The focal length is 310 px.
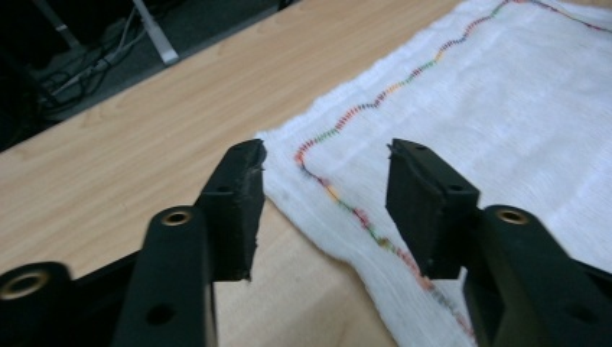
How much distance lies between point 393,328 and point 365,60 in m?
0.185

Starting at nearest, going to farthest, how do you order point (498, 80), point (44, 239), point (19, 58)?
point (44, 239) → point (498, 80) → point (19, 58)

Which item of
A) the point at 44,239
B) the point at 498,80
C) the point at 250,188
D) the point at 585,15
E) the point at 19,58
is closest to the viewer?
the point at 250,188

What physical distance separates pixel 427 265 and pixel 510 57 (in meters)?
0.203

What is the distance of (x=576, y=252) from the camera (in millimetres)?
140

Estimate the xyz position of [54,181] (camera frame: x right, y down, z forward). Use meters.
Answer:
(-0.171, 0.005, 0.211)

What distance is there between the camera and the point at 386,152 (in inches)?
7.31

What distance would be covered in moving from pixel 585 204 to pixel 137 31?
1992 millimetres

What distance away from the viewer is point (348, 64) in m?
0.237

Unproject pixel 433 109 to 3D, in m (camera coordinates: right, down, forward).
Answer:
(0.081, -0.041, 0.199)

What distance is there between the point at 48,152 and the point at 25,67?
74.18 inches

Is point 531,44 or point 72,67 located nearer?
point 531,44

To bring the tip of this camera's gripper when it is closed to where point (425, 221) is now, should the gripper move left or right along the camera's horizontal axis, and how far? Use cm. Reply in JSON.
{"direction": "right", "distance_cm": 2.2}

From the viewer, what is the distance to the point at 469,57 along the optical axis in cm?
22.3

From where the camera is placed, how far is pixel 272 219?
0.562ft

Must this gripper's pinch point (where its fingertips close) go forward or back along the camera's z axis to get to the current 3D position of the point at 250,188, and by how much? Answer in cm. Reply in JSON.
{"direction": "back", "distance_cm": 2.2}

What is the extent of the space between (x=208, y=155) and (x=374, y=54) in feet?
0.477

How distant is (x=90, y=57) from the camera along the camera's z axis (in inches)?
62.25

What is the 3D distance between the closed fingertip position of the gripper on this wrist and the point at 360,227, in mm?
59

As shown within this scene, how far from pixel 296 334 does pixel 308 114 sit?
134 millimetres

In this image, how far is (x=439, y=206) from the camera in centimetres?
7.7

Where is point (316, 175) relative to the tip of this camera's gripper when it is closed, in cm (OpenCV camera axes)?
(-0.4, -0.1, 7.2)

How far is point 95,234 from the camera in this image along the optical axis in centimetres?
18.1

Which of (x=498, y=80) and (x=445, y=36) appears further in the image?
(x=445, y=36)

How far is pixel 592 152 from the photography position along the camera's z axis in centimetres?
16.6

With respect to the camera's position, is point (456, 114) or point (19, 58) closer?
point (456, 114)

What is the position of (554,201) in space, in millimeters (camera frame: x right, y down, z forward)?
(123, 14, 154)
